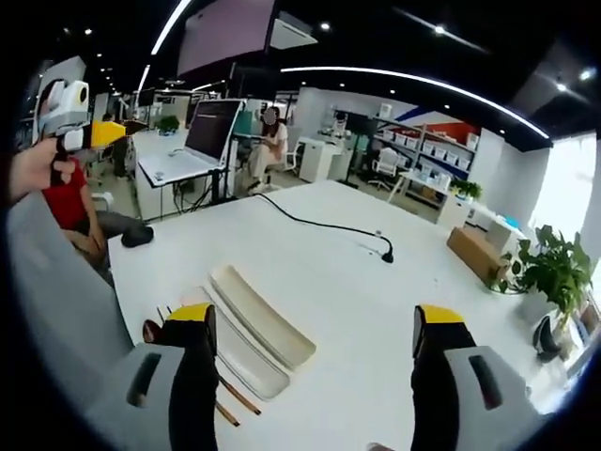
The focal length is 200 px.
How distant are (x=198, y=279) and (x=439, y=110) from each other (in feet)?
20.076

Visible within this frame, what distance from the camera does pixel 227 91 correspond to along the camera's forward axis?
637 millimetres

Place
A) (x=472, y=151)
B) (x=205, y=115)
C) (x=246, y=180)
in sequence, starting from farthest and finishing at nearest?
(x=472, y=151) > (x=246, y=180) > (x=205, y=115)

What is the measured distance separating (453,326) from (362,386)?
0.246 meters

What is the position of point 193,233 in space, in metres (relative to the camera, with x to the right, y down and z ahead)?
(-0.312, 0.037, 0.467)

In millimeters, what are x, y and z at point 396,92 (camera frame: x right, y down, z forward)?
(2570, -3794, 4661)

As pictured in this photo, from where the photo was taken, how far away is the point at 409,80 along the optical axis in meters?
3.710

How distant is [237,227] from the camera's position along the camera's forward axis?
53.8 centimetres

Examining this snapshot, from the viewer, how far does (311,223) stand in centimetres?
65.0

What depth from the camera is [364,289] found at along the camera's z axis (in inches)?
16.49

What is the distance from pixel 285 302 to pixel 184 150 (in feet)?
2.726

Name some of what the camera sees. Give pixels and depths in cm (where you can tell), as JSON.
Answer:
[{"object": "black cable", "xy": [329, 225]}, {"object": "potted plant", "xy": [554, 268]}, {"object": "white table", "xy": [347, 282], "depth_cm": 43.5}, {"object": "cream cutlery case", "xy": [255, 324], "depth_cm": 28.7}, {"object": "cardboard box", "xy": [479, 254], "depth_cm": 55.5}]

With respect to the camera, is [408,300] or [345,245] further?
[345,245]

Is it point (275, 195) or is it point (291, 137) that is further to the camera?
point (291, 137)

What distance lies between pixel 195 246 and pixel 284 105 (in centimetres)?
679.1

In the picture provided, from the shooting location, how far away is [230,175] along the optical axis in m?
2.200

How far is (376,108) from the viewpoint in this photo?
17.269 ft

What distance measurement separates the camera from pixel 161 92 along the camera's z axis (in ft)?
10.928
